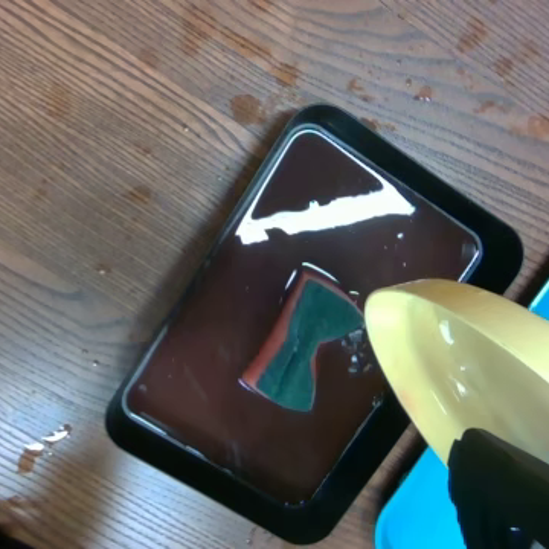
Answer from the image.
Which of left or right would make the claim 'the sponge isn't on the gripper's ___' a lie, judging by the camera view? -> right
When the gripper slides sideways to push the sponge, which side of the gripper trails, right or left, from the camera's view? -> left
